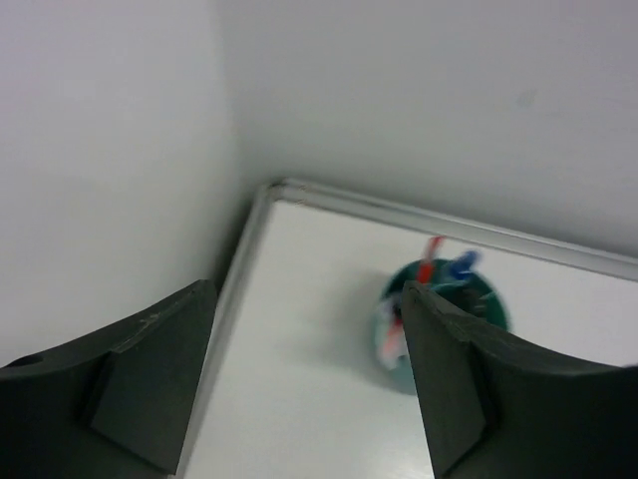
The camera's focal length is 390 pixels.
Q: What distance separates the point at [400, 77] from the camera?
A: 47.5 cm
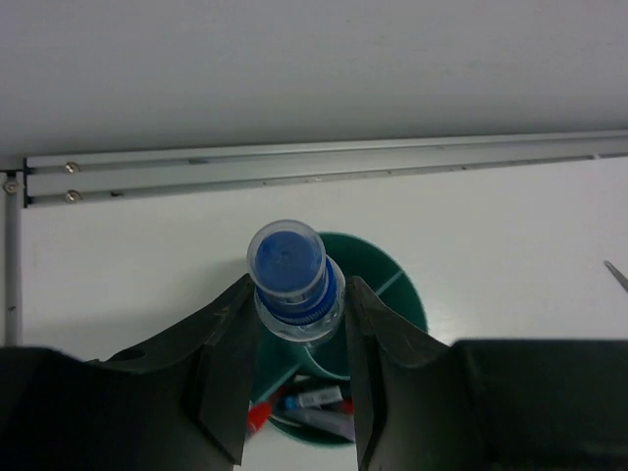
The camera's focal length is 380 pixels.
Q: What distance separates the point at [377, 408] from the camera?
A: 6.7 cm
